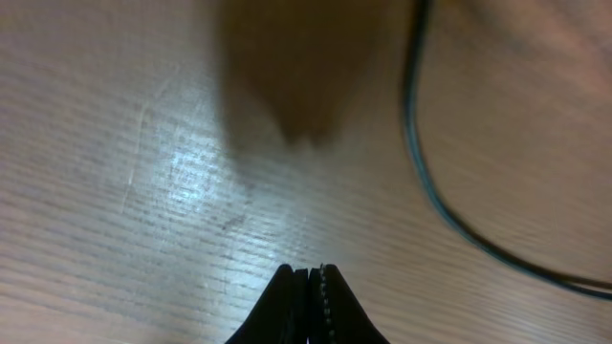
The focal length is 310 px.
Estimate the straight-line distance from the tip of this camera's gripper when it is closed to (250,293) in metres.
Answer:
0.07

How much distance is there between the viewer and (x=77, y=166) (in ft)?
0.39

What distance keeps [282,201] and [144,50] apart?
2.98 inches

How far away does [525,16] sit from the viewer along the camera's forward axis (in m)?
0.12

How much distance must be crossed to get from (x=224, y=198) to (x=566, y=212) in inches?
6.62

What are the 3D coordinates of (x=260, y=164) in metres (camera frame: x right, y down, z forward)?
(-0.019, -0.003, 0.126)

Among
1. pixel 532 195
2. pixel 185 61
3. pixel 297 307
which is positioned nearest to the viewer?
pixel 297 307

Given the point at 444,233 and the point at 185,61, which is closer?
the point at 185,61

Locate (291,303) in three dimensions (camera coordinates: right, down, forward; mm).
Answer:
(-4, 32, 75)

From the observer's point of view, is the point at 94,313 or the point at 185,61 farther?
the point at 94,313

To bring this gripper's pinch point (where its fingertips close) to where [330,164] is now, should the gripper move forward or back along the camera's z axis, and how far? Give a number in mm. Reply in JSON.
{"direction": "forward", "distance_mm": 35}

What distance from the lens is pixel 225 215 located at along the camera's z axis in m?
0.13

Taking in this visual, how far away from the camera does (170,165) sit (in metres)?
0.12

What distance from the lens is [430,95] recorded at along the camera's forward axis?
12.3 centimetres

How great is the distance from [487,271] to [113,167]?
0.19m

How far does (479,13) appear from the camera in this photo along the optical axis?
0.11m

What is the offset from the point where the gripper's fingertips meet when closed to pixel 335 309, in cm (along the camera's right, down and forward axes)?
(0.7, -0.4, -2.9)

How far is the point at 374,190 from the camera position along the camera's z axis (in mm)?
137

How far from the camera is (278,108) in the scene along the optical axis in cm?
11.8

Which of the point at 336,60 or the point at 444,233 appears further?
the point at 444,233

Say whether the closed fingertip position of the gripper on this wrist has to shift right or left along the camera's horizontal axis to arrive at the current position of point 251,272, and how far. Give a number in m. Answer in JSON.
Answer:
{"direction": "left", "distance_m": 0.026}

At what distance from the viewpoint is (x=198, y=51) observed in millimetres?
107

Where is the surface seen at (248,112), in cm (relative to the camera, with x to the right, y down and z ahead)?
(-2.3, -2.3, 11.7)

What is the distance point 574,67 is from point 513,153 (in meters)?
0.04

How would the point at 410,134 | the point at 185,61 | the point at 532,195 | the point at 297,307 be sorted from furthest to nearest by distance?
the point at 532,195 → the point at 410,134 → the point at 185,61 → the point at 297,307

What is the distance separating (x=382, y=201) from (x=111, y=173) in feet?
0.37

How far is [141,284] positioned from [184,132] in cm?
7.8
